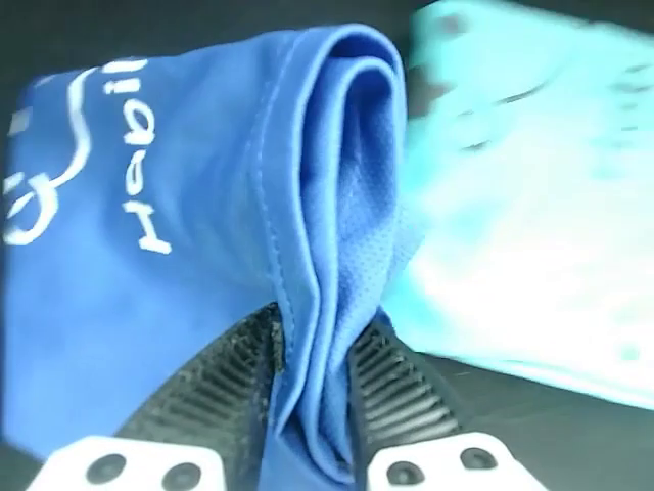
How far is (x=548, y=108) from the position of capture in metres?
0.213

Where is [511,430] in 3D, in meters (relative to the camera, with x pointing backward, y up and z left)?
(-0.228, -0.090, -0.086)

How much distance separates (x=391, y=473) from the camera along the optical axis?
7.5 centimetres

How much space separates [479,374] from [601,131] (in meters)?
0.128

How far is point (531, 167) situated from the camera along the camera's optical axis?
0.711 ft

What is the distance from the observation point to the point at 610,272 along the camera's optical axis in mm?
223

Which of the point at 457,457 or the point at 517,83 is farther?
the point at 517,83

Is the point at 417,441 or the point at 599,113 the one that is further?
the point at 599,113

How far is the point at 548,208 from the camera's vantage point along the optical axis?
0.719 feet

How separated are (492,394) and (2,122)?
0.261 metres

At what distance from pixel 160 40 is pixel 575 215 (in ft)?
0.678

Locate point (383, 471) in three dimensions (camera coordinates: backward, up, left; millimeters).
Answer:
(-75, -36, -8)

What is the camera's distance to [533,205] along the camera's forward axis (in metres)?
0.219

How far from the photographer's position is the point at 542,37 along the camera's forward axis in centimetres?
20.9

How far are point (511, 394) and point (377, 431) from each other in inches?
6.52

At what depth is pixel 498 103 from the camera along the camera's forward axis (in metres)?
0.212

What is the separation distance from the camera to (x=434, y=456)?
77 millimetres

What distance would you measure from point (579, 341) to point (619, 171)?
0.083 metres

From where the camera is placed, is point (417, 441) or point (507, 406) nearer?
point (417, 441)

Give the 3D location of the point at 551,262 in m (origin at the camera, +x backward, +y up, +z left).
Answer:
(-0.222, -0.008, -0.103)

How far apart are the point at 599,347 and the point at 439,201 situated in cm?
10.7
